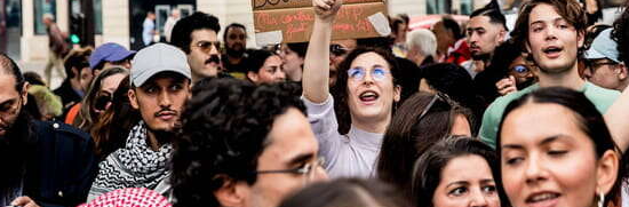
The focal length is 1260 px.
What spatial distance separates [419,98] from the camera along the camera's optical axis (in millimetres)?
5276

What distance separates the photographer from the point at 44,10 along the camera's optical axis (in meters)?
43.8

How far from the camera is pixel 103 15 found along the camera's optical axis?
4226cm

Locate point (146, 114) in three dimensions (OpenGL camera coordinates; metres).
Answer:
(-0.75, -0.05, -5.69)

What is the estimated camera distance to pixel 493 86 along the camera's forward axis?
26.0ft

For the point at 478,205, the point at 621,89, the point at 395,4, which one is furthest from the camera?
the point at 395,4

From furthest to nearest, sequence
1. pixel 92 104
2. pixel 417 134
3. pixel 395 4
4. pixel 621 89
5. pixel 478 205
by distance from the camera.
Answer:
pixel 395 4, pixel 92 104, pixel 621 89, pixel 417 134, pixel 478 205

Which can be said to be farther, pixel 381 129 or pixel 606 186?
pixel 381 129

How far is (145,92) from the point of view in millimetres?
5752

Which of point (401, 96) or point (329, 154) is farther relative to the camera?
point (401, 96)

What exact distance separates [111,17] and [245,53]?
3157 centimetres

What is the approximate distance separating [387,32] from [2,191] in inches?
75.9

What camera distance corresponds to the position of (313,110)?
492 centimetres

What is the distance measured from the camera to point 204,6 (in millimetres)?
40836

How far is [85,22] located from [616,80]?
13288mm

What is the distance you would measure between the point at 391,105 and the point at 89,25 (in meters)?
13.2

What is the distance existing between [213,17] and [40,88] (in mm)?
2428

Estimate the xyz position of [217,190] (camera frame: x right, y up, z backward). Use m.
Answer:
(-0.25, -0.22, -3.22)

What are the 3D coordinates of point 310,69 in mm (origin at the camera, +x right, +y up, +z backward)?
(-15, 134, -4924)

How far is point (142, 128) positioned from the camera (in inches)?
227

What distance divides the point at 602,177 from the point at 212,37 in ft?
17.4

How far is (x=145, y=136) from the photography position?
567cm
